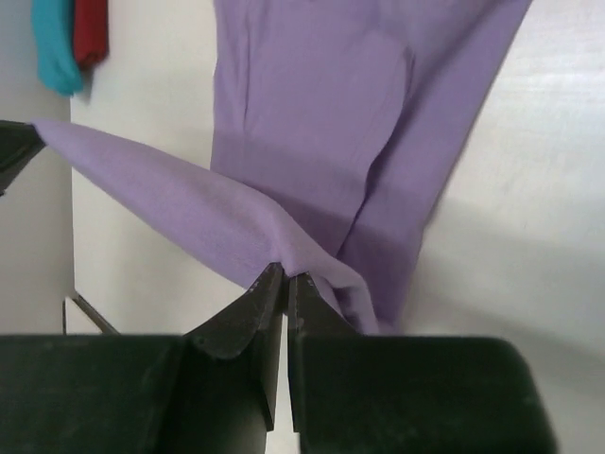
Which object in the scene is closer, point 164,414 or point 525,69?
point 164,414

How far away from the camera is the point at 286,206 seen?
0.938 feet

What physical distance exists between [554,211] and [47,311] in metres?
0.916

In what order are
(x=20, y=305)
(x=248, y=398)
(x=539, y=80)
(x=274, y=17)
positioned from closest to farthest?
1. (x=248, y=398)
2. (x=539, y=80)
3. (x=274, y=17)
4. (x=20, y=305)

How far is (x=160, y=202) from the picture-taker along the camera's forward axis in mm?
204

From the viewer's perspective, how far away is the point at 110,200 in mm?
596

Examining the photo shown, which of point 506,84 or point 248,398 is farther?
point 506,84

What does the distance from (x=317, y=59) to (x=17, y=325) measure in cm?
84.3

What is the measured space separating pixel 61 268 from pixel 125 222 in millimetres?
325

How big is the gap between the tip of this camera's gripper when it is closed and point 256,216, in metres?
0.034

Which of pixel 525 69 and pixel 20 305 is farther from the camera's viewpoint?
pixel 20 305

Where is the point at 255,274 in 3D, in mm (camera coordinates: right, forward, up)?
(-22, 172, -20)

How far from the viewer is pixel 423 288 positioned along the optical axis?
251mm

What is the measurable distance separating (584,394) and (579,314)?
4.4cm

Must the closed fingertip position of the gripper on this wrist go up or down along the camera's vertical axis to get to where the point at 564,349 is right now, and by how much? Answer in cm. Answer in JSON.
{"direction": "down", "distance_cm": 4.8}

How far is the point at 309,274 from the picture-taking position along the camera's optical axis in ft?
0.427

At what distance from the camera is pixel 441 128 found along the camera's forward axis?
0.214m

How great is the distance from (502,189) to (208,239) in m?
0.169

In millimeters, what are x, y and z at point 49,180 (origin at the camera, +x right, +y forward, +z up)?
(-485, 701, 100)

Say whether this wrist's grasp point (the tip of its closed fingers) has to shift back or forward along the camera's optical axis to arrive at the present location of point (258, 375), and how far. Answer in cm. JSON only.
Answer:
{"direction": "back", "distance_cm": 7.3}

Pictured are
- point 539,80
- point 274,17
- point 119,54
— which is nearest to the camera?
point 539,80

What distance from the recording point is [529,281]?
211mm

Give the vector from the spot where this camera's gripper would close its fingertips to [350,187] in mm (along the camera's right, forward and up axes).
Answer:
(37, 94, 46)

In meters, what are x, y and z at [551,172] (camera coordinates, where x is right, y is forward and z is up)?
(0.135, 0.198, 0.032)

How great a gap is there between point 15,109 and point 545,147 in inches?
31.22

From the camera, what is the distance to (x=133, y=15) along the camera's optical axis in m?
0.488

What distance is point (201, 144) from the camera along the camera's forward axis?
412 mm
